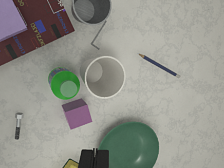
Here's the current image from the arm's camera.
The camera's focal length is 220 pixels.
jaw alignment to the book (meters):
0.15 to the left, then 0.08 up
fingertip aim correction toward the cube seen at column 2, row 19 (meters):
0.18 to the left, then 0.08 up
the bottle from gripper fingertips (meters):
0.26
forward distance from the jaw tips along the gripper's pointing direction to the block seen at column 76, row 113 (meters):
0.30
